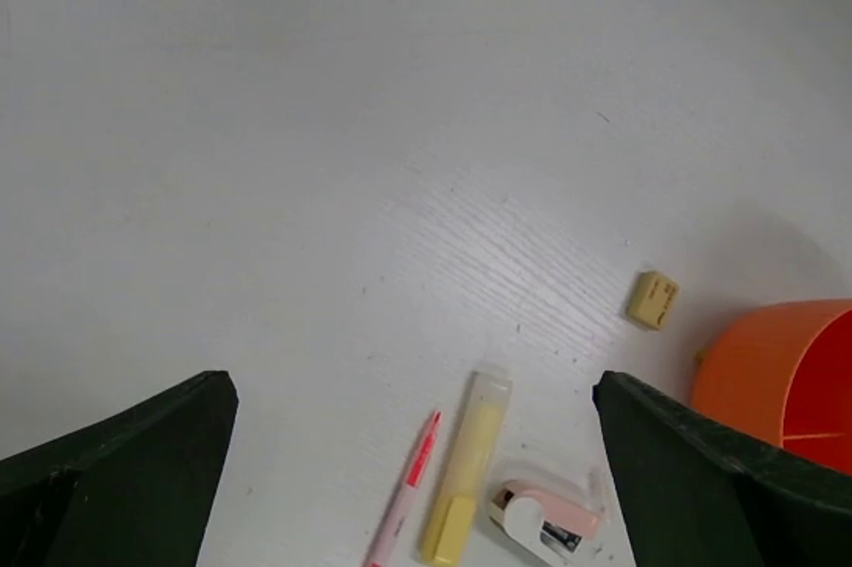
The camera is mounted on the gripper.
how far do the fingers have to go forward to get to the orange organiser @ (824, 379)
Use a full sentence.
To be level with the orange organiser @ (824, 379), the gripper must still advance 113 mm.

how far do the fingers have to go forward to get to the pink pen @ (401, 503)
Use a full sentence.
To be level with the pink pen @ (401, 503), the gripper must still advance 57 mm.

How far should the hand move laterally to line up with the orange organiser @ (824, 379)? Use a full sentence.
I need to move sideways to line up with the orange organiser @ (824, 379), and the move is 233 mm right.

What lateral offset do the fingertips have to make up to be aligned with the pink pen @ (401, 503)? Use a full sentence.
The lateral move that lines the hand up with the pink pen @ (401, 503) is 16 mm left.

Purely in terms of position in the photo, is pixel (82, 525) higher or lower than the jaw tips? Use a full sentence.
In the photo, pixel (82, 525) appears lower than the jaw tips.

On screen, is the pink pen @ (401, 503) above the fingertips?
No.

